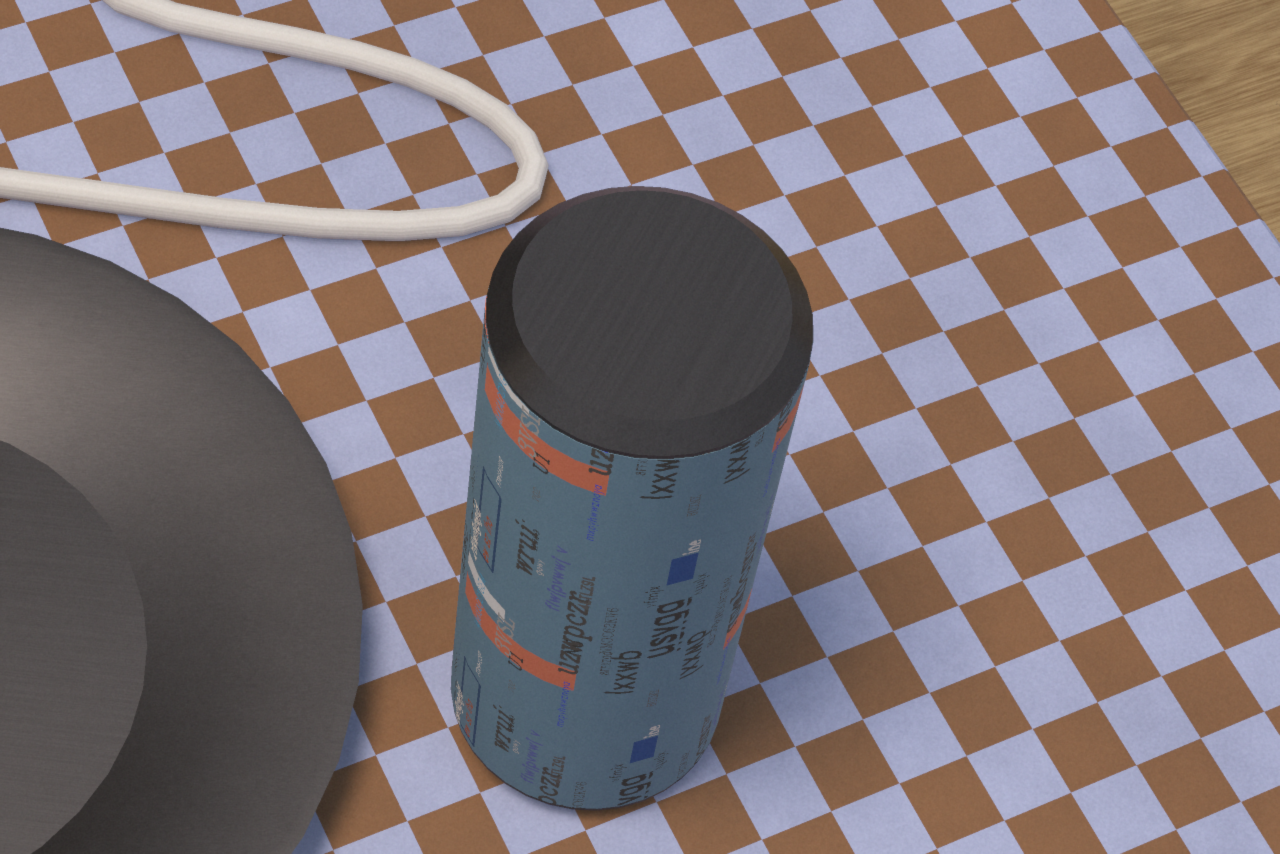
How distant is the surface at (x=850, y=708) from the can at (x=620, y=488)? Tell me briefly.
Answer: Roughly 135 millimeters in a straight line.
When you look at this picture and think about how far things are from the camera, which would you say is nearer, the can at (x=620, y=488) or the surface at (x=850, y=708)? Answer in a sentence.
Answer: The can at (x=620, y=488) is closer.
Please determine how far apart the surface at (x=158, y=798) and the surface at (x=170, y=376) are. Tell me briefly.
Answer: 92 millimeters or so.
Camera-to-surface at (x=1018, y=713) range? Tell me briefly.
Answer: Somewhere near 596 millimeters.
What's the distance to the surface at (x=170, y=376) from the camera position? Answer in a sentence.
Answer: The camera is 604 millimeters from the surface at (x=170, y=376).
